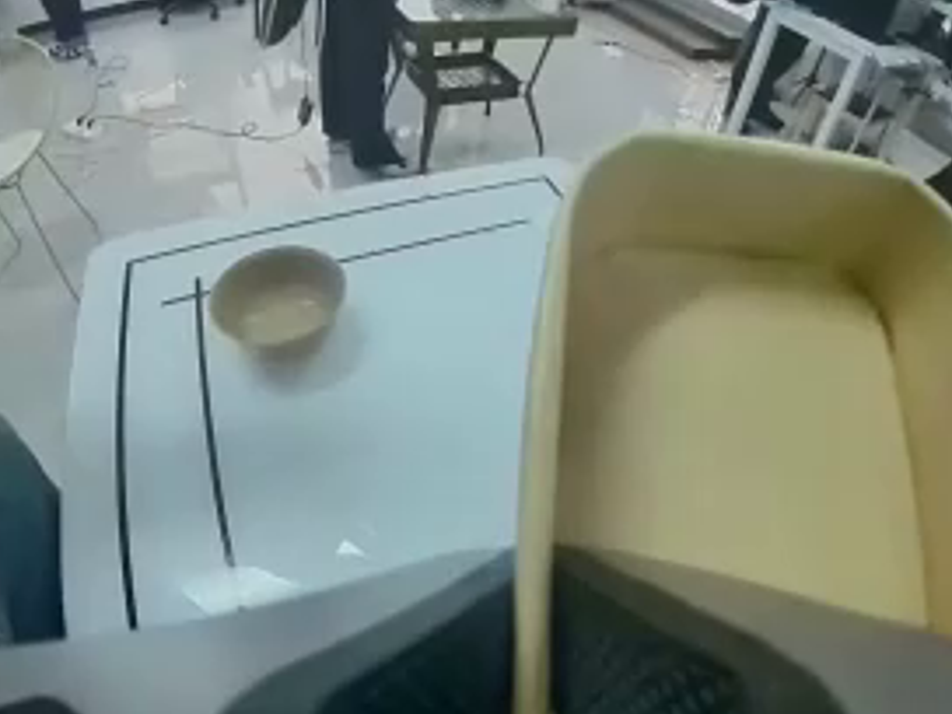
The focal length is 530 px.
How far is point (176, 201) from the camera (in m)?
1.732
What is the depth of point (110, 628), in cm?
24.8
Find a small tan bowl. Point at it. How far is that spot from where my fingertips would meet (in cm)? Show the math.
Where the fingertips would meet: at (510, 537), depth: about 10.7 cm
Small tan bowl: at (274, 302), depth: about 45.0 cm
Ahead = object depth - fingertip depth = 45.0 - 10.7 = 34.3 cm
Right of the fingertips: about -23.7 cm
Down from the fingertips: about -4.1 cm
Straight-line distance = sqrt(ahead^2 + right^2 + down^2) = sqrt(34.3^2 + (-23.7)^2 + (-4.1)^2) = 41.9 cm
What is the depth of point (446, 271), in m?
0.531
